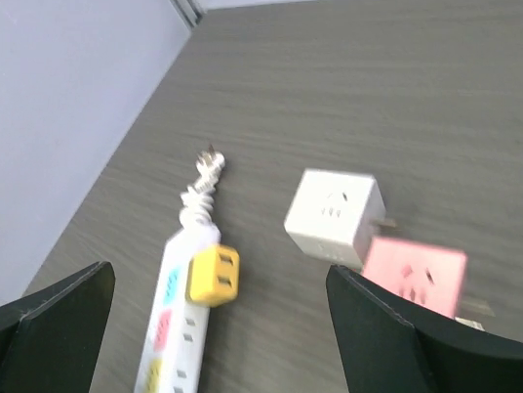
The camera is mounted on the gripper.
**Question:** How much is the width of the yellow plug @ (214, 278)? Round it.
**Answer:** Approximately 4cm.

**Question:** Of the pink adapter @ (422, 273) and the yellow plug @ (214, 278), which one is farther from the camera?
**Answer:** The yellow plug is the farther one.

